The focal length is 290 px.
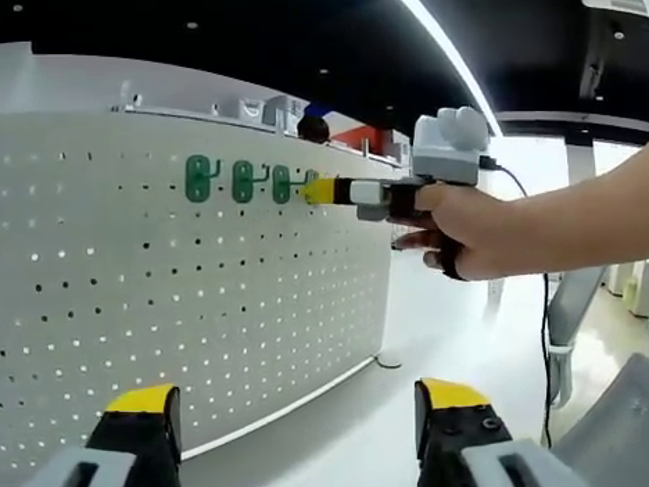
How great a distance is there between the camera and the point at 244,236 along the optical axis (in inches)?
11.79

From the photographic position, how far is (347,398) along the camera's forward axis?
419 mm

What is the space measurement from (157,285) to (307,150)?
0.775 feet

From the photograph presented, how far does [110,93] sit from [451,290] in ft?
9.613

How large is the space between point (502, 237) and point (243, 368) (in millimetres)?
302

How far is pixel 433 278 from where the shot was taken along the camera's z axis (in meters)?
1.276

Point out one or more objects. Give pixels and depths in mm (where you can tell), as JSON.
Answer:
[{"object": "white pegboard", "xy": [125, 314], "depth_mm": 208}, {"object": "grey chair", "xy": [626, 433]}]

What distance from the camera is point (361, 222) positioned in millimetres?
460

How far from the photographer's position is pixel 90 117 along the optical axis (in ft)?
0.542

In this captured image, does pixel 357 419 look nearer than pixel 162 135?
No

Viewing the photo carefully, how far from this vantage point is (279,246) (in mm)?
337

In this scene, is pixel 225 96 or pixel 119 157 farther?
pixel 225 96

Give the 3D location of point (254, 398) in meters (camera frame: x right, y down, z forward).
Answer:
(-0.086, 0.199, 0.330)

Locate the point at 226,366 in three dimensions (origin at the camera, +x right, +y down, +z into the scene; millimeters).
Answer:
(-107, 139, 295)

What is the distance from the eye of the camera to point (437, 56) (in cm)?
274.4

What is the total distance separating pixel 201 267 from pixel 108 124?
161mm

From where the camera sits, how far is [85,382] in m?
0.174

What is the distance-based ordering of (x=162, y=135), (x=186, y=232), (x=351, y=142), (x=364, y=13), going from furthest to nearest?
(x=351, y=142) > (x=364, y=13) > (x=186, y=232) > (x=162, y=135)
